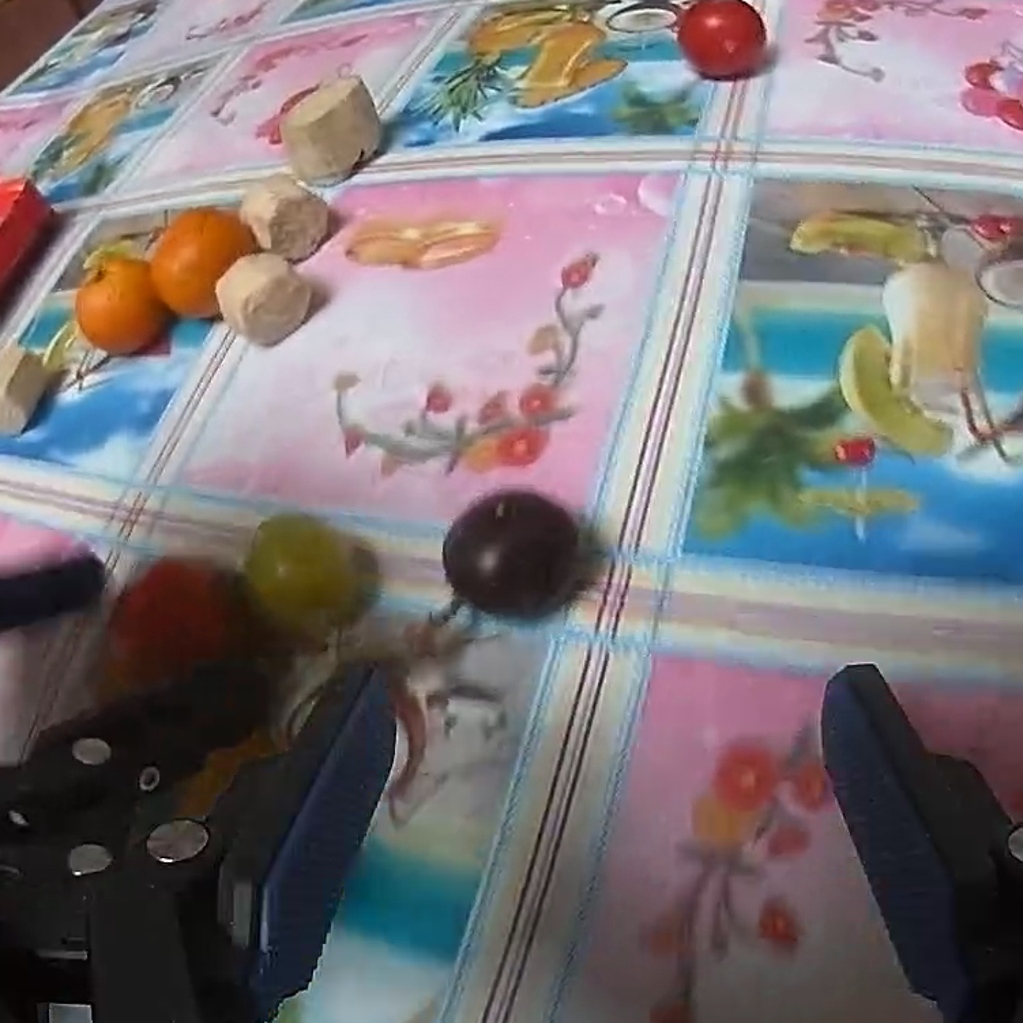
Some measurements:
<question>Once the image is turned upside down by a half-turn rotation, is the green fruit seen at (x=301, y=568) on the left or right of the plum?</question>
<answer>Right</answer>
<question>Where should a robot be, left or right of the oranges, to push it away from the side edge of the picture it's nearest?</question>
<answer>Left</answer>
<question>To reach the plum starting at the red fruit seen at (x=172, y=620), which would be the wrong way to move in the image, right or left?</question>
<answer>Left</answer>
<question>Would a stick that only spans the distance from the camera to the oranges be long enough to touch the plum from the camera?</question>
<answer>Yes</answer>
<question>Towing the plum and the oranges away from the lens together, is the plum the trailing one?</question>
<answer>Yes</answer>
